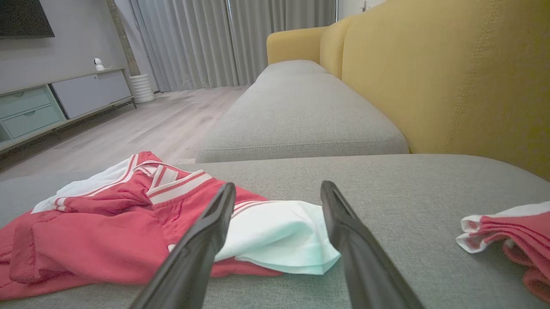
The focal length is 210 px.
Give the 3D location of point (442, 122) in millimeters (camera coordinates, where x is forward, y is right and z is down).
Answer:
(440, 353, -105)

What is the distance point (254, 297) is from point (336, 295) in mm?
61

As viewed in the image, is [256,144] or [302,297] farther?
[256,144]

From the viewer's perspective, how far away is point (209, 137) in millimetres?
577

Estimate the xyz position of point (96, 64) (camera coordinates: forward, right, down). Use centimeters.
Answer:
(228.7, -200.3, -120.6)

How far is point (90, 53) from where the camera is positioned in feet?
7.630

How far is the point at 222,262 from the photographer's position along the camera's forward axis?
16.8 cm

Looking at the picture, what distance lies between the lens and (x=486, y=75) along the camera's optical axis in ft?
1.164

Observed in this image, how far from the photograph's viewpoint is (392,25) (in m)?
0.638

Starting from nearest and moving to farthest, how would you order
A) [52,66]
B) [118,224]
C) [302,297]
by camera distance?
1. [302,297]
2. [118,224]
3. [52,66]

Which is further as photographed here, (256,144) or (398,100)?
(398,100)

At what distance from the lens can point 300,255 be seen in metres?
0.161

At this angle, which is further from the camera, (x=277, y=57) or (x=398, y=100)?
(x=277, y=57)

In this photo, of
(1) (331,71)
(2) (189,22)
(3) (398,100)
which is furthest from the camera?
(2) (189,22)

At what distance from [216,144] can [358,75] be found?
2.584 feet

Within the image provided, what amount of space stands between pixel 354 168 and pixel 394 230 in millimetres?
130

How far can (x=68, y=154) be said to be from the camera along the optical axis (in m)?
1.525

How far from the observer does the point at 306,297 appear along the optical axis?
0.510 feet

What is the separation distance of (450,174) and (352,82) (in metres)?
0.940

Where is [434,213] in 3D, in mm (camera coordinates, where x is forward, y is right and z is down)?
(219, 167, 44)

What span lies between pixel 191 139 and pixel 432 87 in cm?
145.4

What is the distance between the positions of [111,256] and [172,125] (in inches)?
77.77

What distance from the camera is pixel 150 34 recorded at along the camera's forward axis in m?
3.182
